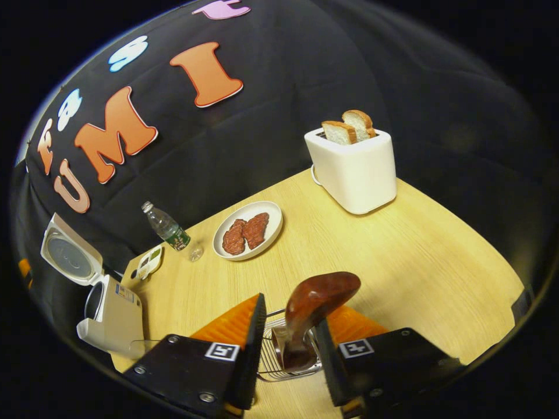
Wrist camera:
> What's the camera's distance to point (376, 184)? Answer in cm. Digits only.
29.5
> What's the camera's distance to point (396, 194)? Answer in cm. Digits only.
32.6
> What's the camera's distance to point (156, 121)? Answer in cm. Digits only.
44.4
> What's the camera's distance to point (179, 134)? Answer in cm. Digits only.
49.5
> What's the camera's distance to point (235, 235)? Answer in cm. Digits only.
46.2
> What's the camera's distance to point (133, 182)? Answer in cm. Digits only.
53.6
